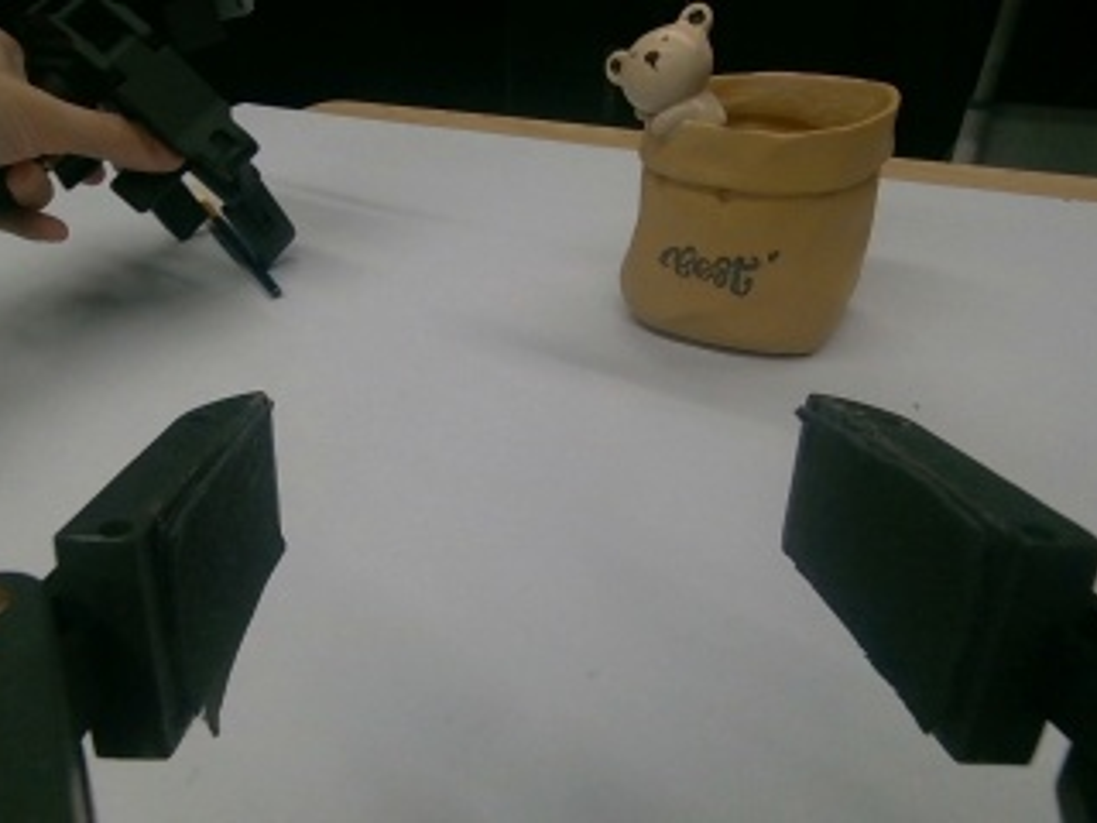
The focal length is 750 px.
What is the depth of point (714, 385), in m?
0.248
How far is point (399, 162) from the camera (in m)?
0.480
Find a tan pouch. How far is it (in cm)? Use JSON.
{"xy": [755, 214], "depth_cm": 22.7}
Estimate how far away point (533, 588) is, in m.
0.188
